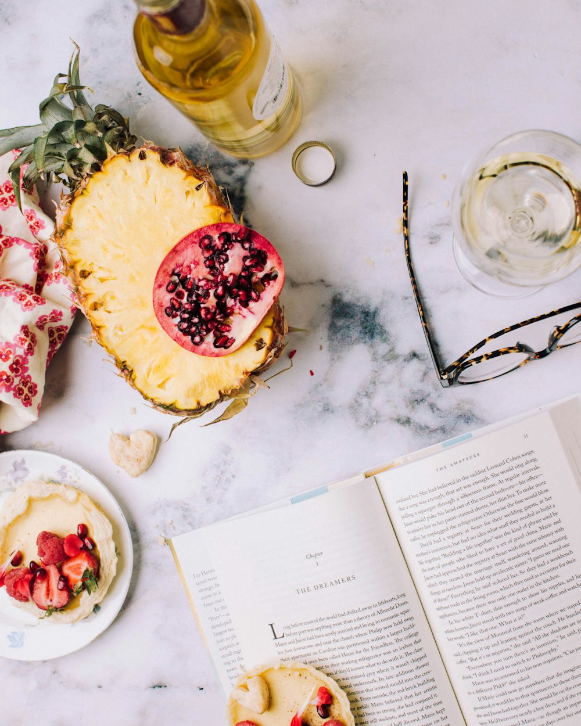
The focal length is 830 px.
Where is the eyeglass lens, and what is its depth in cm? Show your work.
Pixel: (491, 367)
Opposite edges: (456, 379), (529, 356)
Apparent span = √((529 − 456)² + (379 − 356)²) = 77 px
Physical span ≈ 5.0 cm
Depth = focal length × physical span ÷ apparent span = 830 × 5.0 ÷ 77 = 53.9 cm
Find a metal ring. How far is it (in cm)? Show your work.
Pixel: (314, 162)
Opposite edges: (305, 142), (323, 183)
Apparent span = √((323 − 305)² + (183 − 142)²) = 45 px
Physical span ≈ 3.1 cm
Depth = focal length × physical span ÷ apparent span = 830 × 3.1 ÷ 45 = 57.2 cm
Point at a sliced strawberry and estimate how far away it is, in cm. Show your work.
Pixel: (49, 589)
Opposite edges: (44, 568), (54, 609)
Apparent span = √((54 − 44)² + (609 − 568)²) = 42 px
Physical span ≈ 2.9 cm
Depth = focal length × physical span ÷ apparent span = 830 × 2.9 ÷ 42 = 57.3 cm
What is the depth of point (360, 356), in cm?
56.2
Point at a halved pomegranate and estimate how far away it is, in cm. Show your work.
Pixel: (217, 287)
Opposite edges: (174, 340), (261, 235)
Apparent span = √((261 − 174)² + (340 − 235)²) = 136 px
Physical span ≈ 8.1 cm
Depth = focal length × physical span ÷ apparent span = 830 × 8.1 ÷ 136 = 49.4 cm
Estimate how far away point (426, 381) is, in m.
0.558
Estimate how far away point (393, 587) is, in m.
0.541
